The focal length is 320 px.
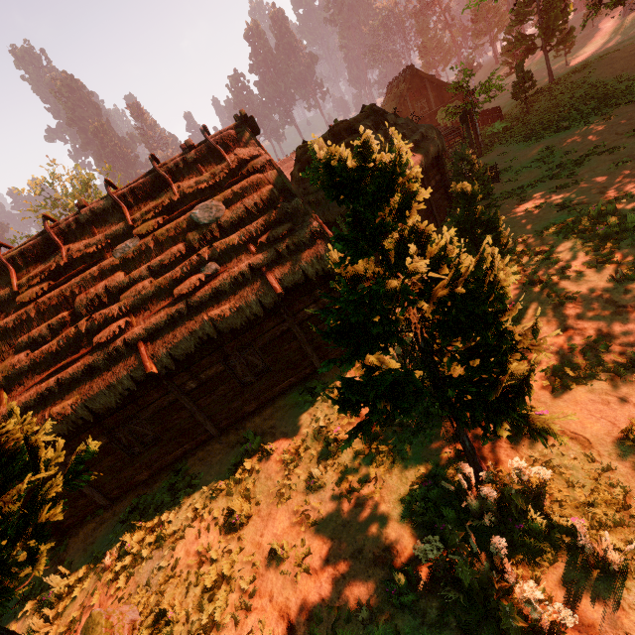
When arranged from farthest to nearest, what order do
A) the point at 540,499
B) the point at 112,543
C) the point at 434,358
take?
the point at 112,543 → the point at 540,499 → the point at 434,358

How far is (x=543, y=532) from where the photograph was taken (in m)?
4.75

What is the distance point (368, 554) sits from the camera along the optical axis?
573cm

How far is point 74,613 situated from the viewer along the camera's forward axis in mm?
7309

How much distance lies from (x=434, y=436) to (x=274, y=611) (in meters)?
4.50

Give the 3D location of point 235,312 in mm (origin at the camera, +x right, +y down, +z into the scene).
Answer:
(-2284, -152, 8859)

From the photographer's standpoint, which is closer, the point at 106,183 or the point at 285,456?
the point at 285,456

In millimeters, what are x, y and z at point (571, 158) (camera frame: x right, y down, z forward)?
(12719, -7990, 15930)

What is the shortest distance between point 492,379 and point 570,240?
9652mm

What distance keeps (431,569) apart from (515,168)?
20.5 m

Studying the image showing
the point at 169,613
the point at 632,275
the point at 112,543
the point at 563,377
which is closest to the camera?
the point at 169,613

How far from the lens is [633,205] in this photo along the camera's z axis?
34.4ft

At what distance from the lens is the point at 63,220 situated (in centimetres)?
1050

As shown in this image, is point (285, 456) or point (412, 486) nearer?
point (412, 486)

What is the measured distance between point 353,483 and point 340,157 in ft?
21.6

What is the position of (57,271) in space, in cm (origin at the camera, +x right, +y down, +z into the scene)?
(-820, -145, 999)

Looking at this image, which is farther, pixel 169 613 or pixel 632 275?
pixel 632 275

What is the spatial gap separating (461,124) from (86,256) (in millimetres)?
20975

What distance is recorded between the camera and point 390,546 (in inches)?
224

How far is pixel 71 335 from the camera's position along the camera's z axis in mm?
9000

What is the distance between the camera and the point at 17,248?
10.4 meters

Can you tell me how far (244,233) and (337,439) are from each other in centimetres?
639

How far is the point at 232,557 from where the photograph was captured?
676 cm
